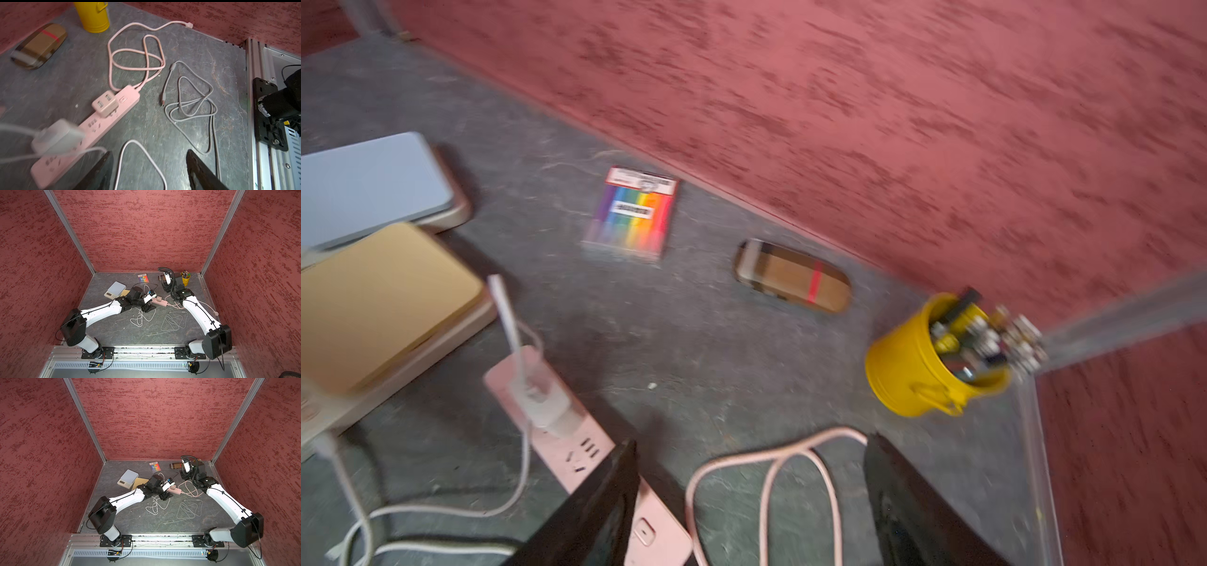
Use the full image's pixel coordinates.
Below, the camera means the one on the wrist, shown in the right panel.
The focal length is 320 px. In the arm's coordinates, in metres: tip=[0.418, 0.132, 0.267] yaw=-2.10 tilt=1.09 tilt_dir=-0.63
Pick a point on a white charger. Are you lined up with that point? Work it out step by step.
White charger: at (540, 392)
Going straight down, the gripper lands at: (696, 499)
Error right in the picture ≈ -0.124 m
Error up in the picture ≈ 0.054 m
Picture right, in the arm's axes = (cos(yaw), sin(yaw)) = (cos(-2.10), sin(-2.10)) = (-0.505, -0.863)
Picture up, in the arm's axes = (-sin(yaw), cos(yaw)) = (0.863, -0.505)
Move = error right · picture right + error up · picture up = -0.124 · (-0.505, -0.863) + 0.054 · (0.863, -0.505) = (0.109, 0.080) m
Goal = tip + move = (0.418, 0.132) + (0.109, 0.080) = (0.527, 0.212) m
Length of the move = √(0.109² + 0.080²) = 0.135 m
Lined up (within 0.02 m)? 0.135 ≥ 0.02, so no
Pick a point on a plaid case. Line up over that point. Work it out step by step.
Plaid case: at (791, 277)
Going straight down, the gripper lands at: (696, 499)
Error right in the picture ≈ 0.095 m
Error up in the picture ≈ 0.226 m
Picture right, in the arm's axes = (cos(yaw), sin(yaw)) = (cos(-2.10), sin(-2.10)) = (-0.505, -0.863)
Picture up, in the arm's axes = (-sin(yaw), cos(yaw)) = (0.863, -0.505)
Move = error right · picture right + error up · picture up = 0.095 · (-0.505, -0.863) + 0.226 · (0.863, -0.505) = (0.147, -0.196) m
Goal = tip + move = (0.418, 0.132) + (0.147, -0.196) = (0.565, -0.064) m
Length of the move = √(0.147² + (-0.196)²) = 0.245 m
Lined up before the move (within 0.02 m)? 0.245 ≥ 0.02, so no
